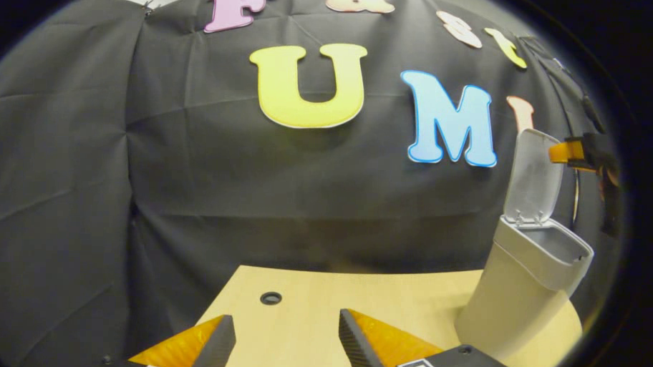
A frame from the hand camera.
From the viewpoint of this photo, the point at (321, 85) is 78.2 cm away.
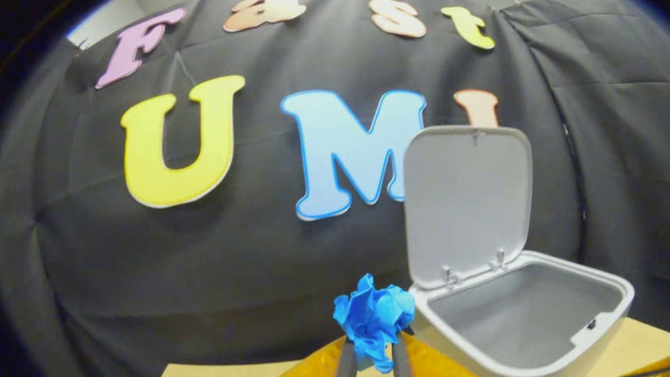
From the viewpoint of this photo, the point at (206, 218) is 65.4 cm away.
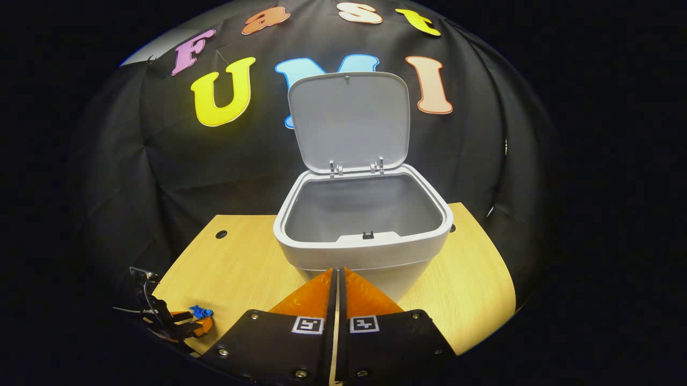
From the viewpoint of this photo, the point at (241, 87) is 38.0 cm away.
